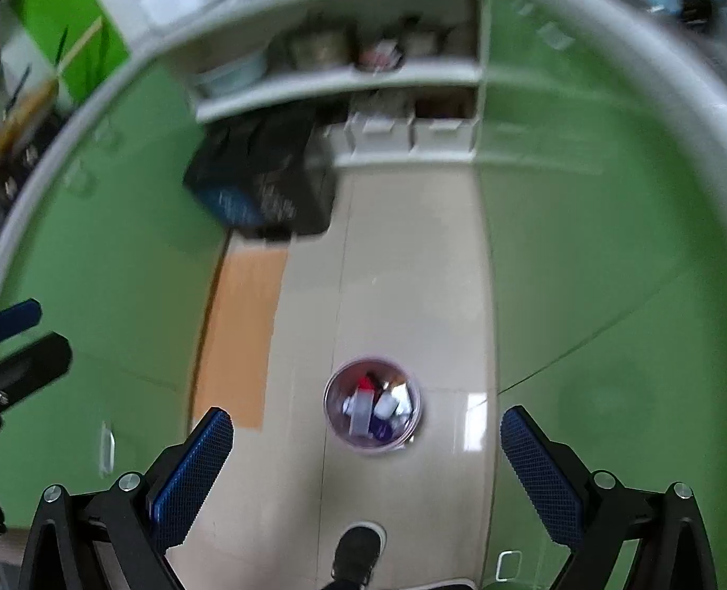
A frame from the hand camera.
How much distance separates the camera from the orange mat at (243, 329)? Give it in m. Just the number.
1.007
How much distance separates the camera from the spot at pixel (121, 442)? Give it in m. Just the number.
0.591
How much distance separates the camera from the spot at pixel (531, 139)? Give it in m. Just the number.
0.449
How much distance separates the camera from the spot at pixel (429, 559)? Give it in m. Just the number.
0.630
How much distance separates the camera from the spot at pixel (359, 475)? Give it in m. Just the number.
0.765
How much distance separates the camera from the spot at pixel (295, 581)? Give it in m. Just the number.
0.647
